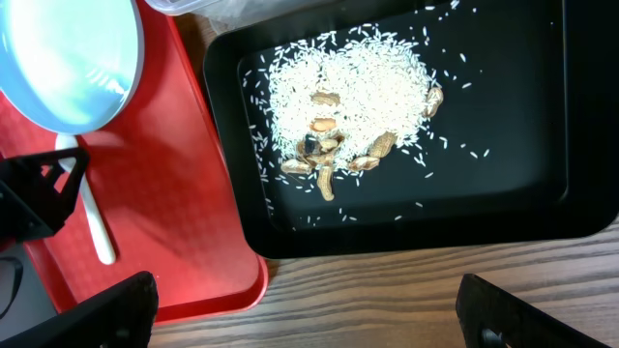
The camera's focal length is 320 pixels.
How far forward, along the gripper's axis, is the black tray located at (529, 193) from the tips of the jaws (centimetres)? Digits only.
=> 14.6
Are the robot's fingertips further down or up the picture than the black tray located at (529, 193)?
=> Down.
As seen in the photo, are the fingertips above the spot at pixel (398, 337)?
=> Yes.
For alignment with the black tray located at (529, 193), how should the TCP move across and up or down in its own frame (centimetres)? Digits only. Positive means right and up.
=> [17.5, -4.5]
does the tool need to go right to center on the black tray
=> Yes.
